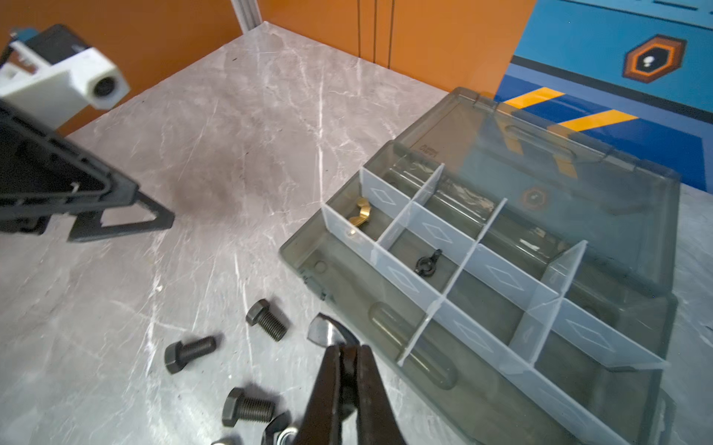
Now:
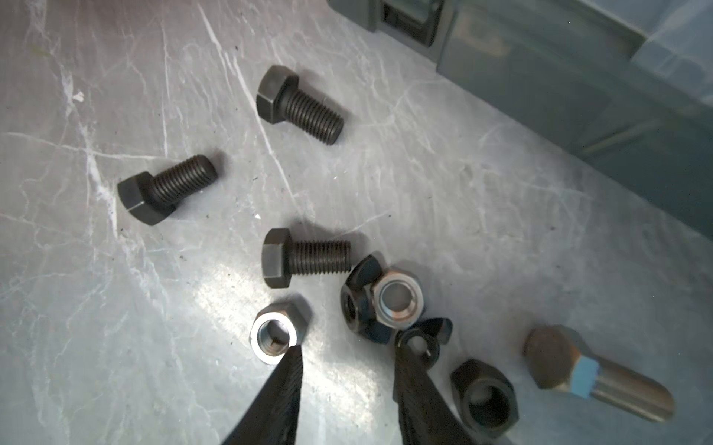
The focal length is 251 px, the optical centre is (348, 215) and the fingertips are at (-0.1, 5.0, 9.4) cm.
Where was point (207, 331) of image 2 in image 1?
out of view
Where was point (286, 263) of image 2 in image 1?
[235, 411]
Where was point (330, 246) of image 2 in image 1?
[262, 403]
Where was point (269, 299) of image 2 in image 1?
[221, 435]
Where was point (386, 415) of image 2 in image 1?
out of view
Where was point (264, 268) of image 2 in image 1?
[223, 412]
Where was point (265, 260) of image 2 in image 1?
[225, 407]
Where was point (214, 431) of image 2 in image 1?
out of view
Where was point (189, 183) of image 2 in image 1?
[200, 351]
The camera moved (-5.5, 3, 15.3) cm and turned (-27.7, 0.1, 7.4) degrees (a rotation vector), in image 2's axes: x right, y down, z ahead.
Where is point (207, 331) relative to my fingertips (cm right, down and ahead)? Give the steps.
In image 1: out of view, so can't triangulate
Estimated depth ≈ 13.6 cm
Right of the camera ≈ -7.7 cm
Down from the camera ≈ 5.9 cm
From the fingertips = (right, down, depth) − fingertips = (-7.7, 5.9, 13.6) − (-0.1, 5.0, 9.4) = (-7.6, 0.9, 4.2) cm
Between the fingers? no
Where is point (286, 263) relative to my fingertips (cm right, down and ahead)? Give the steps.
In image 1: (235, 411)
Lens distortion: small, but non-square pixels can throw off triangulation
Estimated depth ≈ 11.3 cm
Right of the camera ≈ -2.8 cm
Down from the camera ≈ 2.0 cm
From the fingertips = (right, down, depth) − fingertips = (-2.8, 2.0, 11.3) − (-0.1, 5.0, 9.4) = (-2.7, -3.0, 1.9) cm
Between the fingers? no
